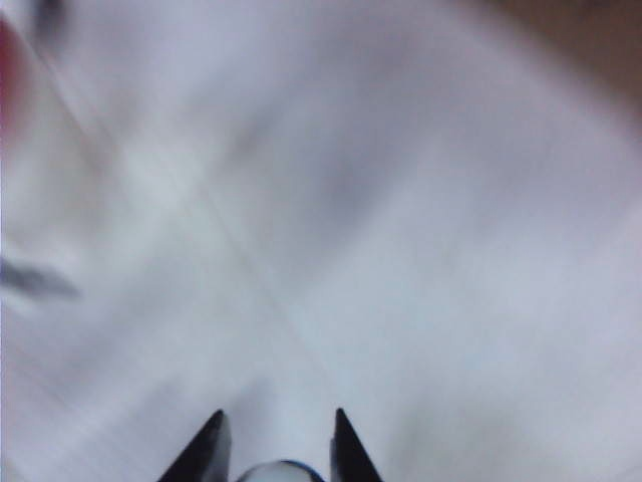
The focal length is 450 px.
Pixel x=284, y=238 appears at a camera distance of sixteen centimetres.
Pixel x=101, y=239 appears at a camera distance of sixteen centimetres.
Pixel x=602, y=258 appears at a camera distance of fifteen centimetres.
Pixel x=76, y=182 appears at a camera distance of fifteen centimetres.
Pixel x=604, y=76 appears at a camera distance of sixteen centimetres.
Pixel x=351, y=178 appears at a camera distance of sixteen centimetres.
Seen from the camera, pixel x=284, y=114 lies at a depth of seventeen centimetres.
